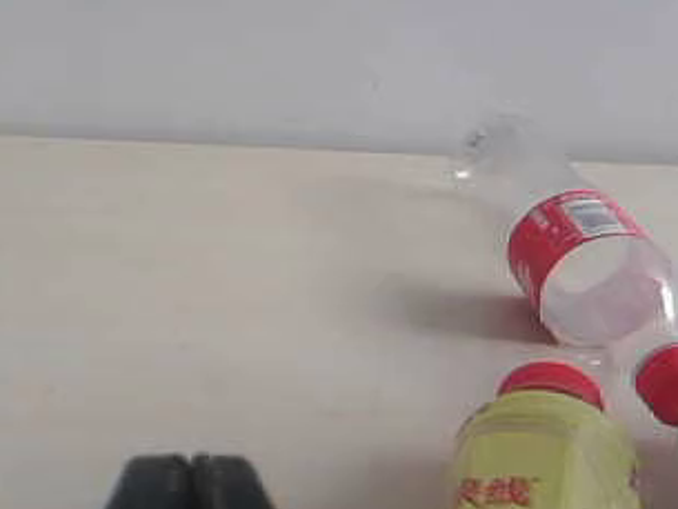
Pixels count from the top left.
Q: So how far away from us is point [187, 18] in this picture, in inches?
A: 25.8 inches.
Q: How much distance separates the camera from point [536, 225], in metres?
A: 0.533 metres.
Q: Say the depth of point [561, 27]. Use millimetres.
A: 724 millimetres.
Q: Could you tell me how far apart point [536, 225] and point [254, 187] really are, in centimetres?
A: 18.6 centimetres.
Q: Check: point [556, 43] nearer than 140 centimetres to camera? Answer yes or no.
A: Yes.
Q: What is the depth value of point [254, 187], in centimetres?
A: 65.1 centimetres.
